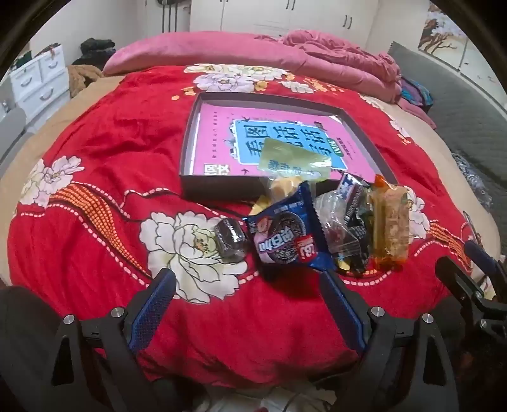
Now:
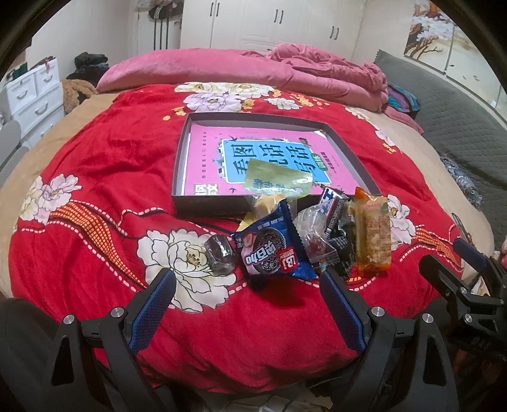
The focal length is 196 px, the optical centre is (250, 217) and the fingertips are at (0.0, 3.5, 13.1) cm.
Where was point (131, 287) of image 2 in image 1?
[132, 274]
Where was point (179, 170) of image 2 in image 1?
[187, 150]
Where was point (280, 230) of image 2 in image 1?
[299, 215]
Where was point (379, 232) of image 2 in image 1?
[397, 223]
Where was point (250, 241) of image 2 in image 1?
[265, 226]
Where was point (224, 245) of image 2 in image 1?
[236, 230]
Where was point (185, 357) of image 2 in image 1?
[190, 351]
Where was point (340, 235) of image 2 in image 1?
[358, 225]
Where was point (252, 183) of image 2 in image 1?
[267, 164]
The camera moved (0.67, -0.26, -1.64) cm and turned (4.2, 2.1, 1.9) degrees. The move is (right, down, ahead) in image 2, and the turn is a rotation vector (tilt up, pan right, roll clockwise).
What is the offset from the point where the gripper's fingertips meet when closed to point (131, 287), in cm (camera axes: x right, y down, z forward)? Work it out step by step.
Match in image 1: (132, 274)
Lens distortion: too large to triangulate
Depth ≈ 15.4 cm
Right of the camera ≈ -11.4 cm
Down from the camera ≈ 6.7 cm
From the fingertips = (right, down, depth) - fingertips = (-11.4, 6.7, 15.4) - (0.0, 3.5, 13.1) = (-11.4, 3.2, 2.3) cm
Between the fingers? no
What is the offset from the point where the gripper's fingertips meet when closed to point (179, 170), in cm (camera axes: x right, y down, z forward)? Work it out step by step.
Match in image 1: (187, 150)
Lens distortion: small
With the camera's turn undone = (187, 150) rotated by (-4.2, -2.1, -1.9) degrees = (178, 167)
Shift in y = 167 - 170 = -3 px, too small to triangulate
Depth ≈ 24.3 cm
Right of the camera ≈ -9.4 cm
Down from the camera ≈ -6.2 cm
From the fingertips = (right, down, depth) - fingertips = (-9.4, -6.2, 24.3) - (0.0, 3.5, 13.1) = (-9.4, -9.7, 11.2) cm
Between the fingers? no
